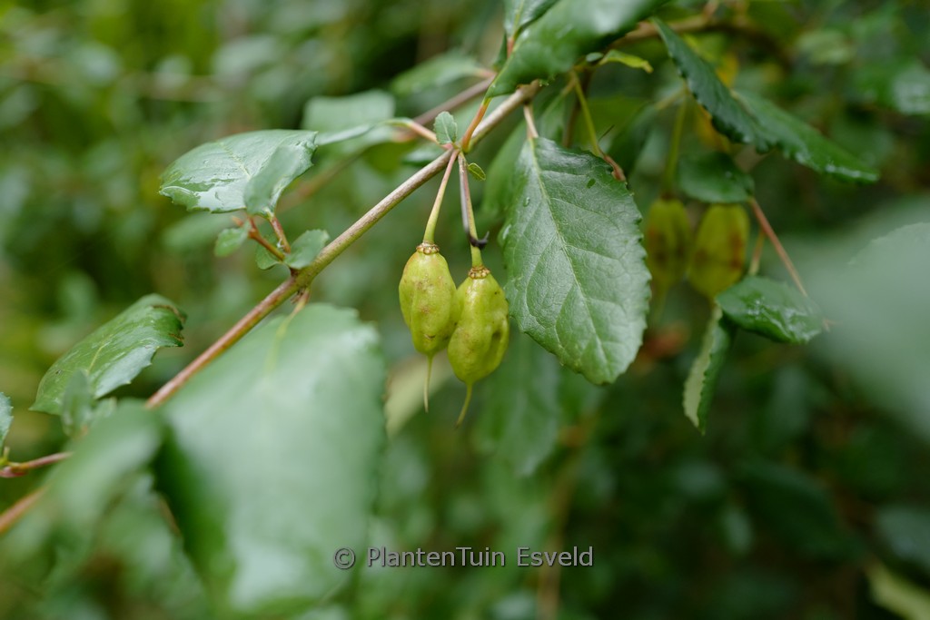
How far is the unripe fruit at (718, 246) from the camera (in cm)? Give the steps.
Edges: (731, 204), (710, 299)
True size: about 4.2 cm
Apparent size = sqrt((731 - 710)^2 + (299 - 204)^2) = 97 px
Focal length: about 720 px
Distance = focal length * true size / apparent size = 720 * 4.2 / 97 = 31.2 cm
